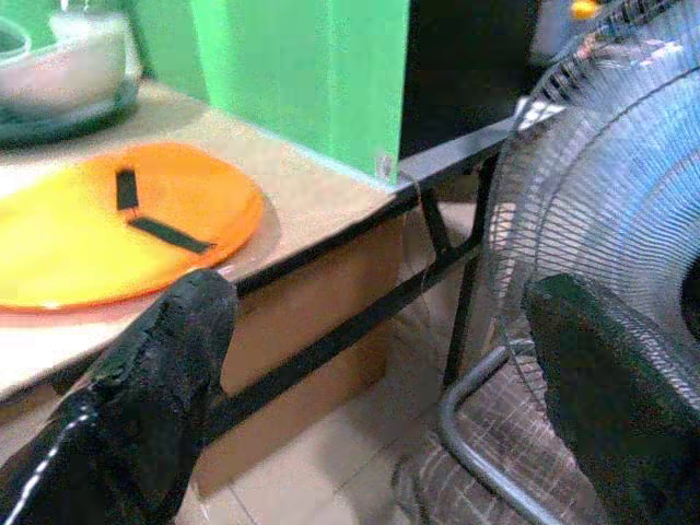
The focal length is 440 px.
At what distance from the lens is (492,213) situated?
34.9 cm

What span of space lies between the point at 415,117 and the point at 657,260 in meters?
0.219

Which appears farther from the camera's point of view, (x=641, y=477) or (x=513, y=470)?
(x=513, y=470)

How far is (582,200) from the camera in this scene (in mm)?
317

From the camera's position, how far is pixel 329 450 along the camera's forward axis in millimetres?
869

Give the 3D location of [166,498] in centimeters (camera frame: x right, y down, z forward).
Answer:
(-2.8, 3.7, 6.7)

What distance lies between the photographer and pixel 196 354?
0.077m

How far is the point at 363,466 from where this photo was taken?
0.847m

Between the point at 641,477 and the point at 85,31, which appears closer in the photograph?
the point at 641,477

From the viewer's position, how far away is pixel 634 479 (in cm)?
6.7

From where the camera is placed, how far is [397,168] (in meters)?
0.410

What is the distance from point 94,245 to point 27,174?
0.172 m

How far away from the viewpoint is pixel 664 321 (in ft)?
1.032

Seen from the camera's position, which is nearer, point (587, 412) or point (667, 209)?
point (587, 412)

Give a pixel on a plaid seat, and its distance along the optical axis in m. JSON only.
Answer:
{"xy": [481, 459], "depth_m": 0.404}

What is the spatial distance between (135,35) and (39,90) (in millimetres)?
257

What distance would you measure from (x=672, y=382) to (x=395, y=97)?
35.2 centimetres

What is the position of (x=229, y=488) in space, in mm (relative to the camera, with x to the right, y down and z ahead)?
(-227, 433, 827)
